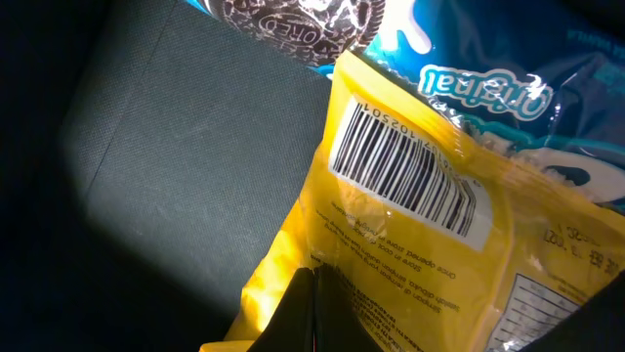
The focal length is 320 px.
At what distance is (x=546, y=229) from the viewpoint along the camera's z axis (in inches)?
3.25

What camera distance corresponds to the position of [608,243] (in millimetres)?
80

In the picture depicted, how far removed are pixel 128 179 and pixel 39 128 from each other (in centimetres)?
3.3

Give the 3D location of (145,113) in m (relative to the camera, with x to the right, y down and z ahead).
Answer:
(-0.062, -0.023, 0.119)

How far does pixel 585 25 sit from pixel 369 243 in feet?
0.233

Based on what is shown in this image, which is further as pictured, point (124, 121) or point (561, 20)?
point (124, 121)

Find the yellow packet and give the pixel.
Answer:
(411, 196)

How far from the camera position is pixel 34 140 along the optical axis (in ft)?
0.369

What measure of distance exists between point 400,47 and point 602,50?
43 mm

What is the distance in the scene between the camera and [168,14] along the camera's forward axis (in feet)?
0.364

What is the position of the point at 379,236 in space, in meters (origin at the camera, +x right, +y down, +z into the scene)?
(0.019, 0.017, 0.087)

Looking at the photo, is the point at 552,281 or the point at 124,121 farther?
the point at 124,121

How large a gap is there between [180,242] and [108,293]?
38mm

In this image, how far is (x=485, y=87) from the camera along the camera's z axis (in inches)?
2.88

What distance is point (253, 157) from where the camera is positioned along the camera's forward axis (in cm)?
12.2

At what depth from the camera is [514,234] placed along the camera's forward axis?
0.082 metres

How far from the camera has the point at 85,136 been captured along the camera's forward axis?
4.70 inches
